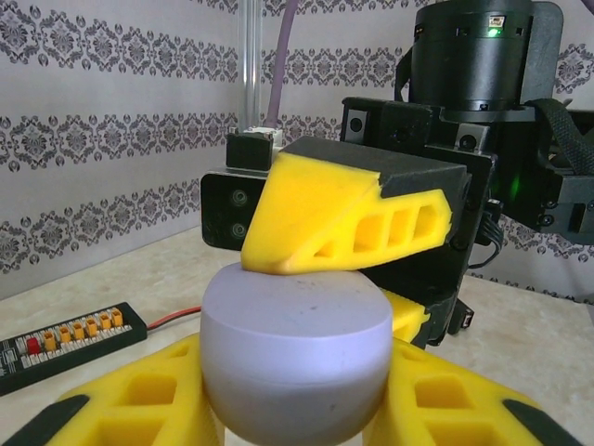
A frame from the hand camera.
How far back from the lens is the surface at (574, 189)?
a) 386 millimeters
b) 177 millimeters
b
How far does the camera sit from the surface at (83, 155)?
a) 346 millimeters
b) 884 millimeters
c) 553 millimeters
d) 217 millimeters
c
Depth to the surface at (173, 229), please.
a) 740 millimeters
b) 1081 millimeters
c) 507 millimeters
a
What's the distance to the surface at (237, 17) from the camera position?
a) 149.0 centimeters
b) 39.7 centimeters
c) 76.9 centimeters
c
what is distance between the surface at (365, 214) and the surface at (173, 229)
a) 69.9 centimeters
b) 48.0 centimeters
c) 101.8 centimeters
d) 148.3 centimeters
a
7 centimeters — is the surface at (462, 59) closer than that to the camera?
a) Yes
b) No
b
